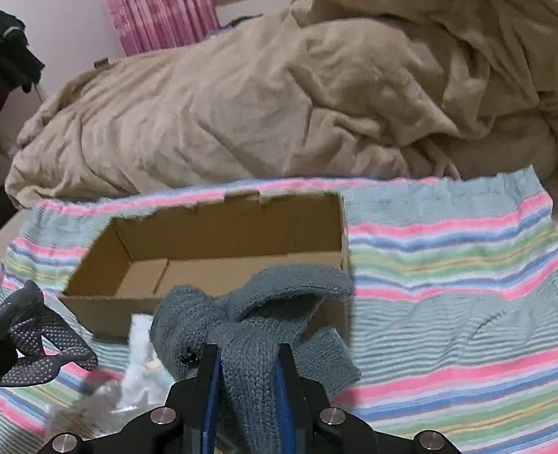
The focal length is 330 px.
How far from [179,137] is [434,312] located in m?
0.40

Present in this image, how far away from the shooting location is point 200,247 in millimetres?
341

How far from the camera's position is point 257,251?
13.09 inches

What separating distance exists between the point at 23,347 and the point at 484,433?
33.5 cm

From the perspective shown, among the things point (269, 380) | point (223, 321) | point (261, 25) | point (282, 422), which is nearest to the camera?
point (282, 422)

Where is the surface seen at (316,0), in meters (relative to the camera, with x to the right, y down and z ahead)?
(0.067, -0.355, 0.421)

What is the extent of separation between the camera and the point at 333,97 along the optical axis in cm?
38.7

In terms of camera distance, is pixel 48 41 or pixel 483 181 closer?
pixel 483 181

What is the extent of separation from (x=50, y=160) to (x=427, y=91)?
698mm

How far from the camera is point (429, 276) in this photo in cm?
30.1

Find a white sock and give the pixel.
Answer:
(145, 335)

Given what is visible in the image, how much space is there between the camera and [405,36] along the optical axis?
33.6cm

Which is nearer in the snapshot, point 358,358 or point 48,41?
point 358,358

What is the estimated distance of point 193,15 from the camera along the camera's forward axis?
87.01 inches

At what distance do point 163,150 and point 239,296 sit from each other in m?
0.39

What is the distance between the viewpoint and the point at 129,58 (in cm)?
77.7

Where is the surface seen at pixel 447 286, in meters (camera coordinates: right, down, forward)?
(0.165, 0.052, 0.285)

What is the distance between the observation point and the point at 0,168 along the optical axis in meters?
1.33
